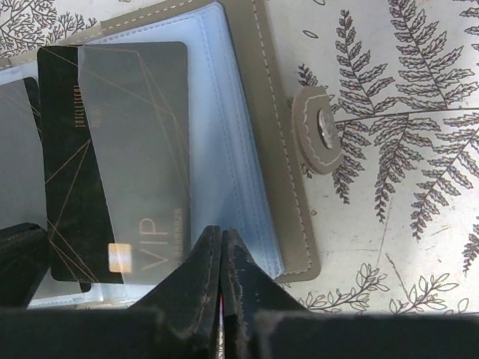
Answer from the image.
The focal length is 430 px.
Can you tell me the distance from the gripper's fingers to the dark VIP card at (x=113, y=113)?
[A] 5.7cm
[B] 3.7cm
[A] 5.7cm
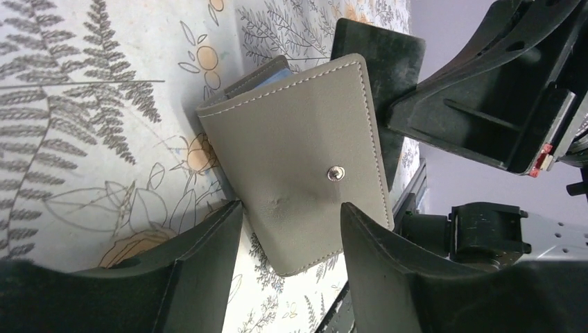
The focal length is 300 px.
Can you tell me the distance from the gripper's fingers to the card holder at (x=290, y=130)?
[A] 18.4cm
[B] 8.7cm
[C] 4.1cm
[C] 4.1cm
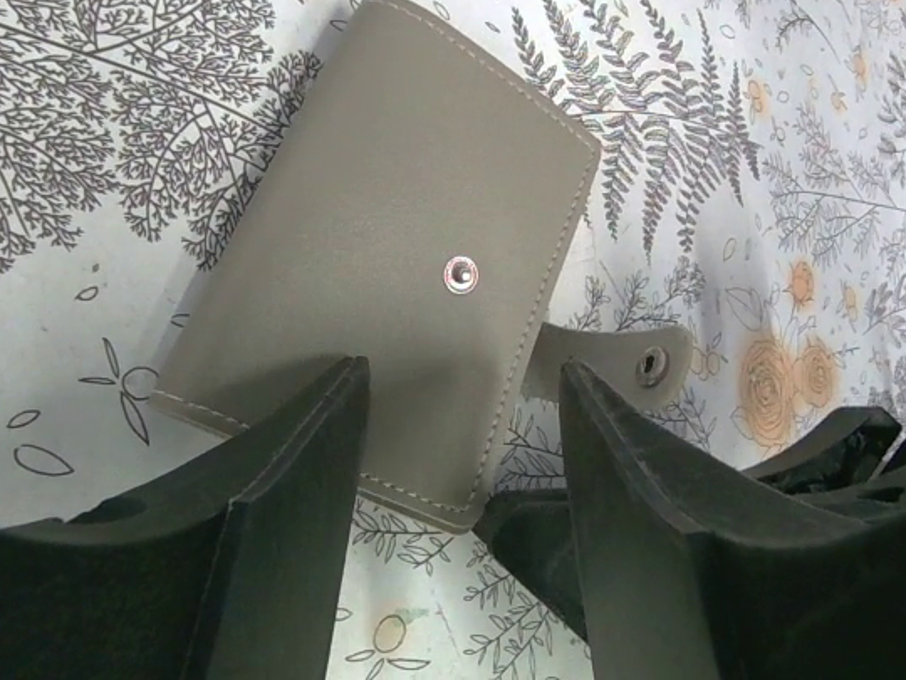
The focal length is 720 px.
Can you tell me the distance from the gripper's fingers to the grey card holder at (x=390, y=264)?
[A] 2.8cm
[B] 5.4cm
[A] 2.8cm
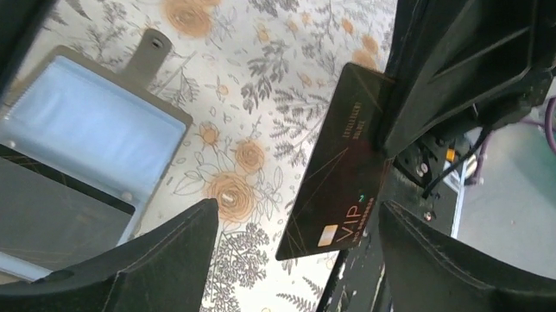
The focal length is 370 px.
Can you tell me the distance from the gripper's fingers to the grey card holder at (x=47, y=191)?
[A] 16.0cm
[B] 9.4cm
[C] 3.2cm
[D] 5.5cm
[A] 16.0cm
